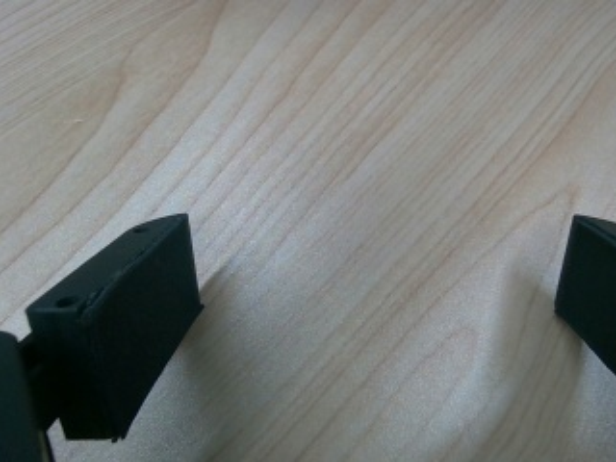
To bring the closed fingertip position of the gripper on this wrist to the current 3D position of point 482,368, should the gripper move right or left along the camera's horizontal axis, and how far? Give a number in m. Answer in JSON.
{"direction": "right", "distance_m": 0.019}

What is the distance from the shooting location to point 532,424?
8.5 cm

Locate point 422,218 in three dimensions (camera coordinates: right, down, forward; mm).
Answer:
(30, -3, 108)

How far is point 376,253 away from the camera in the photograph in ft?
0.34

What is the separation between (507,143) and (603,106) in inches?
1.37

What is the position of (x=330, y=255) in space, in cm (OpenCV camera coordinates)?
(0.6, 0.6, 10.5)

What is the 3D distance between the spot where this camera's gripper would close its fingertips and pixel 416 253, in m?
0.01

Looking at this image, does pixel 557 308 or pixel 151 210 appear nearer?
pixel 557 308

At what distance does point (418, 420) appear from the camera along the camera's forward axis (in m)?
0.09

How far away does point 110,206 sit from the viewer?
11.6cm

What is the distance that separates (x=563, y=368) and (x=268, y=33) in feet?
0.43

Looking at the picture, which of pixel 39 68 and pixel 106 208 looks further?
pixel 39 68

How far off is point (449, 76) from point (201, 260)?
3.66 inches

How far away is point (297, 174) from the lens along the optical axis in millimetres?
116

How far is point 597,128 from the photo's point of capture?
0.380 ft

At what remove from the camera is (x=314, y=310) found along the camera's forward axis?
10.0 cm

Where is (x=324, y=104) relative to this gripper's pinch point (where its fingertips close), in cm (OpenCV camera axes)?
(-1.5, -4.6, 1.4)

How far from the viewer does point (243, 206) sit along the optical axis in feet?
0.37

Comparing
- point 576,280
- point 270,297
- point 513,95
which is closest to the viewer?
point 576,280

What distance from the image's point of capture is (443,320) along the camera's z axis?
3.78 inches

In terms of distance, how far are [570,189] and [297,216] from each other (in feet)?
0.24

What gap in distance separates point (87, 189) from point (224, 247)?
0.04 metres

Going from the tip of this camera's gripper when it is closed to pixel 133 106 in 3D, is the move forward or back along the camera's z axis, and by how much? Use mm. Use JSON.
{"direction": "forward", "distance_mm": 19}

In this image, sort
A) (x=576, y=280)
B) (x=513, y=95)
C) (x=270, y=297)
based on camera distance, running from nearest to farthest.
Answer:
(x=576, y=280) → (x=270, y=297) → (x=513, y=95)

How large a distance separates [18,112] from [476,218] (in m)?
0.14

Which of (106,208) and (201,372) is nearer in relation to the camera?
(201,372)

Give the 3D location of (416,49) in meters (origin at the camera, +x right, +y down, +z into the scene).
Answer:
(0.036, -0.059, 0.134)
